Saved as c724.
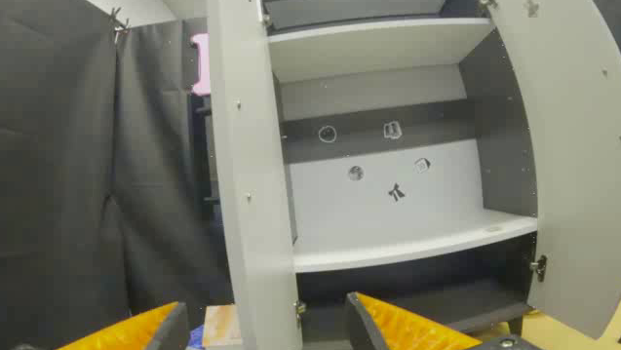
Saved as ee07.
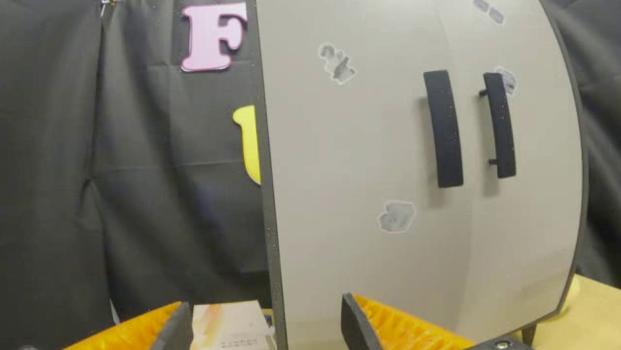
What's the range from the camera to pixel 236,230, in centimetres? Pixel 236,230 sits about 101.2 cm away.
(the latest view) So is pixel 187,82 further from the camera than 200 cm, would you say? nope
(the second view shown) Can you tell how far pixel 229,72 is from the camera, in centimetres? 102.6 cm, roughly.
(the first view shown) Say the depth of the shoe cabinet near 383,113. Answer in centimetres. Roughly 77.6 cm.
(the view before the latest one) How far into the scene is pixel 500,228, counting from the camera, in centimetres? Approximately 50.3 cm.
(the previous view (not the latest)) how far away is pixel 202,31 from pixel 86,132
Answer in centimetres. Around 68.2 cm.
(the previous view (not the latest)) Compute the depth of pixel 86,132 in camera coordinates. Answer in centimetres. Looks like 91.9 cm.
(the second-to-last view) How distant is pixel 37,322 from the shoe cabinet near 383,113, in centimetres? 120.8 cm or so.
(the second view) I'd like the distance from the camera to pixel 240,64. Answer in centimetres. Roughly 103.3 cm from the viewpoint.
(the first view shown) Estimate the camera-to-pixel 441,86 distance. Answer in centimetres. It's roughly 75.8 cm from the lens.
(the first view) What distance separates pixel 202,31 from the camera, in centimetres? Maybe 114.4 cm.
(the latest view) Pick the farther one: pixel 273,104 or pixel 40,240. Pixel 40,240, it's more distant.
